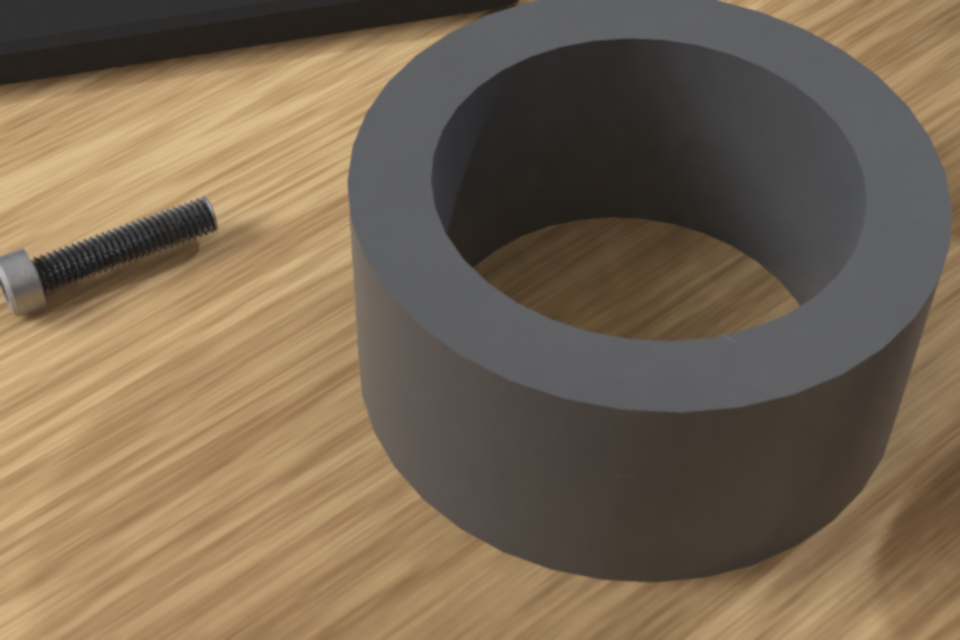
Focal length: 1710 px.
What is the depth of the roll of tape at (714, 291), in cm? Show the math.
Physical span: about 9.9 cm
Edge pixels: (354, 291), (935, 291)
Span in the image = 935 - 354 = 581 px
Distance from the camera = focal length * physical span / span in the image = 1710 * 9.9 / 581 = 29.1 cm
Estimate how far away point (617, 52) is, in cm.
32.7
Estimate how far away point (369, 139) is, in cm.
30.5
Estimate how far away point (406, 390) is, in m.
0.29
